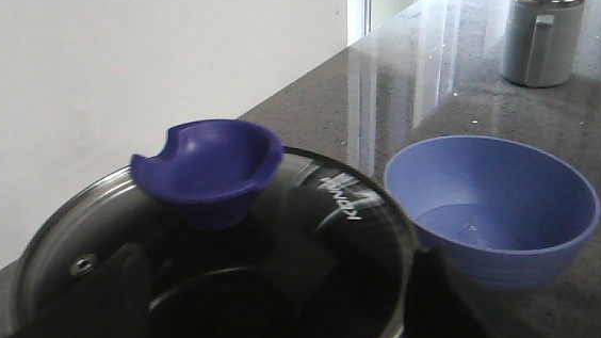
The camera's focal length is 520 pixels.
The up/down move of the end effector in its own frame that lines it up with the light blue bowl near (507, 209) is 14 cm down.
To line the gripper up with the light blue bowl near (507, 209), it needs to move 19 cm to the right.
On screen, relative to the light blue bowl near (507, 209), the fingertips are lower.
